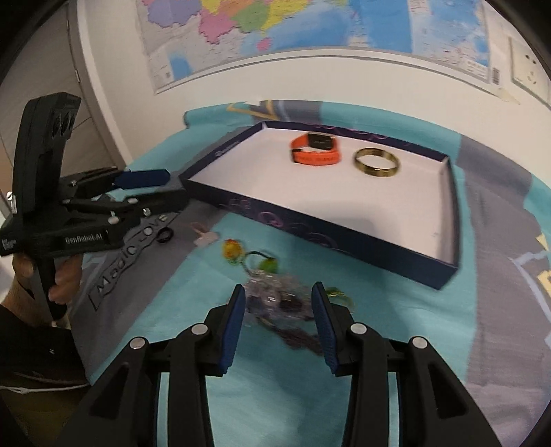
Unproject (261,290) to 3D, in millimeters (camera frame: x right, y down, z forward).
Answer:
(-11, 36, 143)

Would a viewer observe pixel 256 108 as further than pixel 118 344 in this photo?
Yes

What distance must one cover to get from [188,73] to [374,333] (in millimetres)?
679

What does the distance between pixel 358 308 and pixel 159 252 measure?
0.644ft

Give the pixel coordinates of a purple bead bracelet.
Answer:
(276, 299)

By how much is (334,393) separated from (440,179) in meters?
0.26

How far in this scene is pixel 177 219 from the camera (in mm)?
230

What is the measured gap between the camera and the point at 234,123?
0.45 m

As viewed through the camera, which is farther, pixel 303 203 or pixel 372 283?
pixel 303 203

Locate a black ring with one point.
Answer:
(164,236)

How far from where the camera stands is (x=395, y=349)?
6.8 centimetres

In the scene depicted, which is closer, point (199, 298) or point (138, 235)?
point (199, 298)

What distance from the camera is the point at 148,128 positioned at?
2.426 ft

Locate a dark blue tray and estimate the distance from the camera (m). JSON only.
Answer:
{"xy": [310, 237], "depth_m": 0.172}

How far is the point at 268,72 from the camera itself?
33.6cm

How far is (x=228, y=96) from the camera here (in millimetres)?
429

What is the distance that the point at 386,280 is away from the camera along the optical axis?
0.14m

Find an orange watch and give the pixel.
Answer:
(315,149)

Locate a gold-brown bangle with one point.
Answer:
[377,162]

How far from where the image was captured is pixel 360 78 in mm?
259

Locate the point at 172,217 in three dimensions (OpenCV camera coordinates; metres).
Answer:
(-0.129, -0.026, 0.236)

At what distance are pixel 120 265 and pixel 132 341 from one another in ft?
0.60
